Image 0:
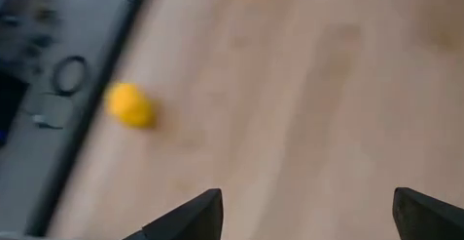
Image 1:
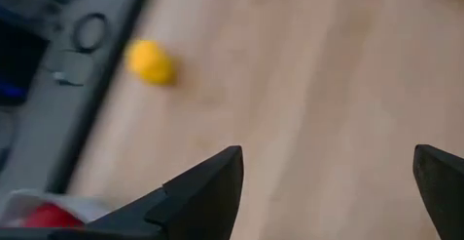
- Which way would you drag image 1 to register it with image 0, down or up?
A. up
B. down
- B. down
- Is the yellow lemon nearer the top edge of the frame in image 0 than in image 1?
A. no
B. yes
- A. no
